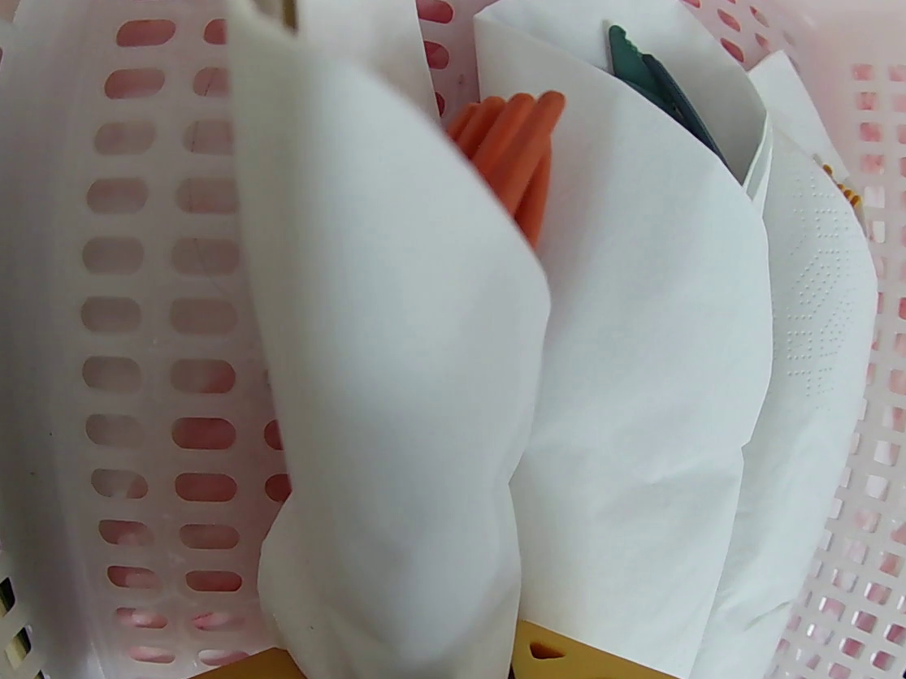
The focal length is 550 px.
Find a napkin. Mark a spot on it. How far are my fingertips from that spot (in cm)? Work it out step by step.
Where the fingertips would meet: at (400, 625), depth ≈ 9.2 cm
Napkin: at (400, 293), depth ≈ 4.7 cm
Ahead = object depth - fingertip depth = 4.7 - 9.2 = -4.5 cm
Right of the fingertips ≈ 0.3 cm
Down from the fingertips ≈ -5.3 cm
Straight-line distance = √(ahead² + right² + down²) = √((-4.5)² + 0.3² + (-5.3)²) = 7.0 cm
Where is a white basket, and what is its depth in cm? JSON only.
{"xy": [93, 285], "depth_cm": 7.2}
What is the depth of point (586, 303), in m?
0.072
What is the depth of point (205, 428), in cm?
8.3
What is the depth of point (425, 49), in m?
0.081
